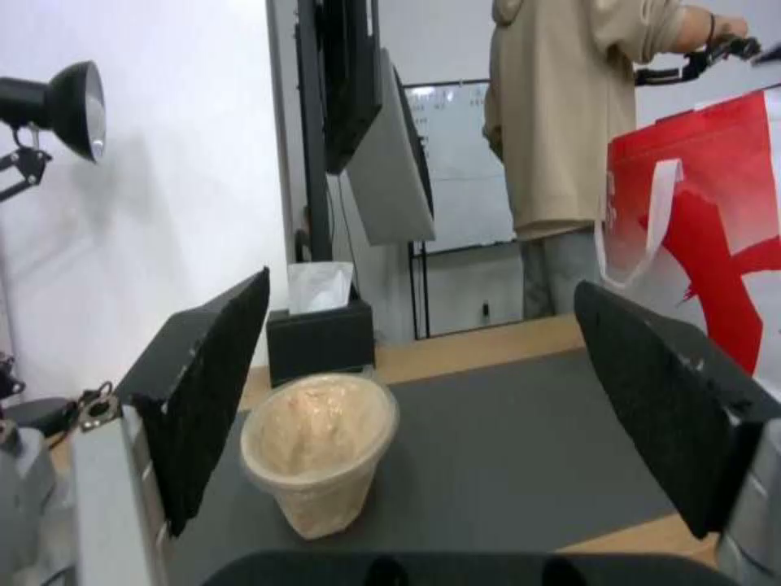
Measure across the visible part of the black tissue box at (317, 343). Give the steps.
Actual size: about 19.8 cm
Edges: (268, 350), (373, 336)
Size in pixels = sqrt((373 - 268)^2 + (350 - 336)^2) = 106 px
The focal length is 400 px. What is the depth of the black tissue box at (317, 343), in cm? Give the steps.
Depth = focal length * actual size / size in pixels = 400 * 19.8 / 106 = 74.7 cm
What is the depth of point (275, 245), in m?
0.883
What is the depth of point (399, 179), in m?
1.951
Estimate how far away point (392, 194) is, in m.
2.019
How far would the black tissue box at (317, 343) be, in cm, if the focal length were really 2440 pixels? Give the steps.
Depth = focal length * actual size / size in pixels = 2440 * 19.8 / 106 = 455.8 cm
